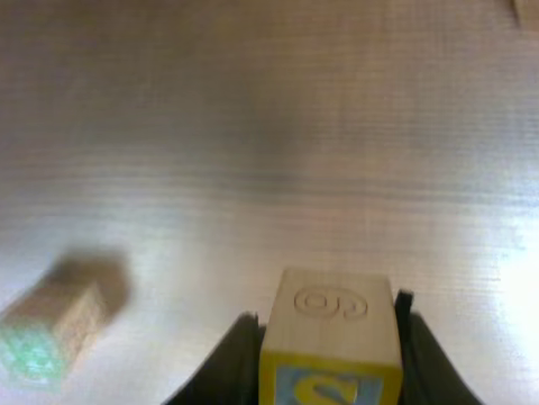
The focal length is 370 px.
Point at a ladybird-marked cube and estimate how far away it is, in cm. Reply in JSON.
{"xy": [330, 359], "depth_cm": 6.4}
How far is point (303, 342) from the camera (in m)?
0.067
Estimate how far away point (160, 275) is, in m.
0.172
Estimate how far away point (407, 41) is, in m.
0.114
